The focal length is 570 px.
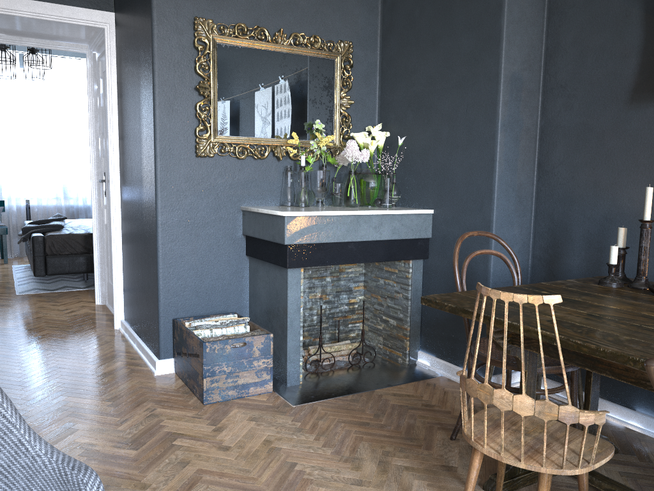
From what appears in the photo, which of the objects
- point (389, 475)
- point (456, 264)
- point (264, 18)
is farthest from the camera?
point (264, 18)

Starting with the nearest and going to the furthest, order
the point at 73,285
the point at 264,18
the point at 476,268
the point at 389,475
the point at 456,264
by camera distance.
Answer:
the point at 389,475
the point at 456,264
the point at 476,268
the point at 264,18
the point at 73,285

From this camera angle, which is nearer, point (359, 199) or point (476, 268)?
point (476, 268)

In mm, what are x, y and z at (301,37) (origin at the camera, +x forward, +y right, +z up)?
(3472, -155, 1330)

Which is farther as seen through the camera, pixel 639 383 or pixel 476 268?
pixel 476 268

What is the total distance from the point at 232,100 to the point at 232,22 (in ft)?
1.47

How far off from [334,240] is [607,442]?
1740 mm

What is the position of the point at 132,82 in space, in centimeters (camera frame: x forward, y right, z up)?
(358, -123, 108)

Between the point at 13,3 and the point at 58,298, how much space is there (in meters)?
2.66

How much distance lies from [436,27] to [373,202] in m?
1.09

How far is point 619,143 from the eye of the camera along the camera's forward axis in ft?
8.82

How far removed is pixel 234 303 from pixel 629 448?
7.30 ft

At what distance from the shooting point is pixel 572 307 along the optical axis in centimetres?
191

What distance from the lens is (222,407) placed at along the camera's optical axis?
2836mm

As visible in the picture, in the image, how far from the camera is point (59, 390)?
3.02 metres

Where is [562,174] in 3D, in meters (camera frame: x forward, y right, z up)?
(2.97, 1.24, 0.42)

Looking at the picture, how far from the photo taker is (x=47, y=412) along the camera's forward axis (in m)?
2.75

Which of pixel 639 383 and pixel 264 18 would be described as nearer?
pixel 639 383

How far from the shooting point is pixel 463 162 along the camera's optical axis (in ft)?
10.4

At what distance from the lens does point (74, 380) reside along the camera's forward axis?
10.4 ft

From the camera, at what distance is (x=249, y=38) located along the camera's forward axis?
3330 millimetres

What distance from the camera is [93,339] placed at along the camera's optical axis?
13.1 feet

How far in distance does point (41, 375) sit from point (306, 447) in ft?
5.76
